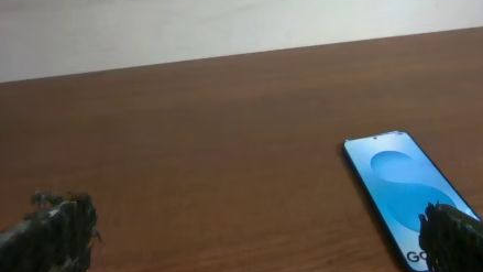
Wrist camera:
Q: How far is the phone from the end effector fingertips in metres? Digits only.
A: 0.270
